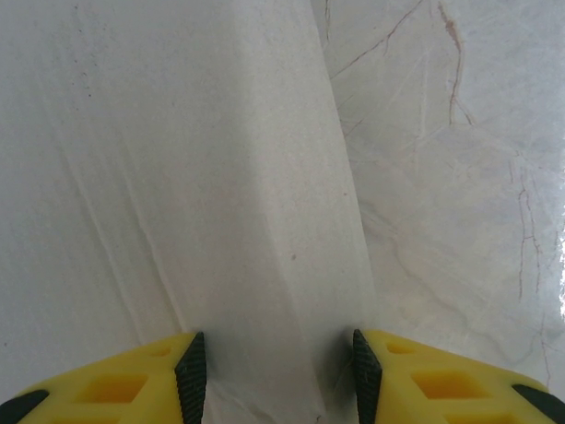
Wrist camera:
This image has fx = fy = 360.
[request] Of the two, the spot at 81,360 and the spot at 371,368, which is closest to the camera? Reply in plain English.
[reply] Going with the spot at 371,368.
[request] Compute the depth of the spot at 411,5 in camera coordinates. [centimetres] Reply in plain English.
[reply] Roughly 9 centimeters from the viewpoint.
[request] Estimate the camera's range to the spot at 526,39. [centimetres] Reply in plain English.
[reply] About 9 centimeters from the camera.
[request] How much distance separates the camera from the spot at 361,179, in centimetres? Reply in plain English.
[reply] It's about 10 centimeters away.
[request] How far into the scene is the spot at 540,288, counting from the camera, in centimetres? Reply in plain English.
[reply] Roughly 10 centimeters.
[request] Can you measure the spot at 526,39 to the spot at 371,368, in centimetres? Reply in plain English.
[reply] Roughly 9 centimeters.
